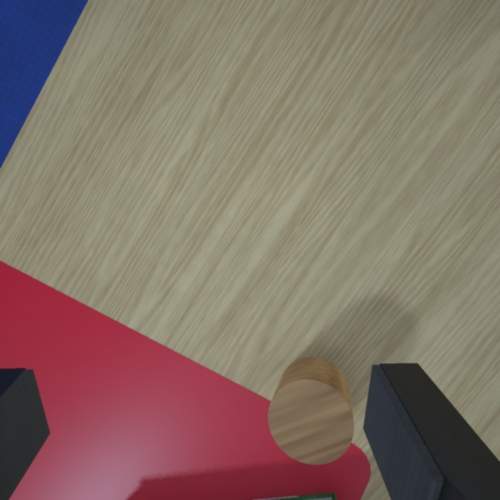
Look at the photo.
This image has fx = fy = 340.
From the lens, the cylinder at (312, 412) is about 0.17 metres away.
Of the point at (114, 326) and the point at (121, 457), the one with less distance to the fingertips is the point at (114, 326).
Looking through the wrist camera, the vertical separation between the gripper's forward line and the cylinder at (312, 412) is 0.07 metres down.
The arm's lateral step to align the jaws with the cylinder at (312, 412) is 0.04 metres right.
To center on the point at (354, 357), the arm must translate right.
Projected onto the approach axis, the distance from the fingertips to the point at (354, 357) comes to 0.10 metres.
